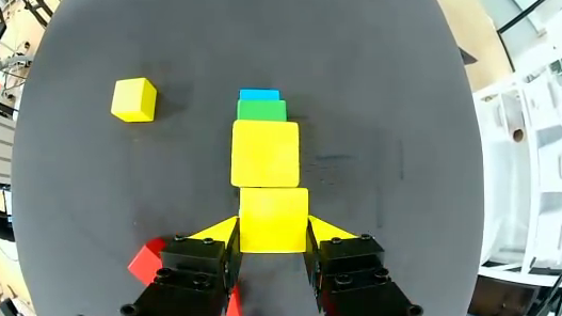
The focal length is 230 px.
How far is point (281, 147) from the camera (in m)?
0.099
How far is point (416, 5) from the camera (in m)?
0.269
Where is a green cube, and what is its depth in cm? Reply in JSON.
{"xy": [261, 110], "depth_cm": 13.1}
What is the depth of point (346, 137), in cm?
20.0
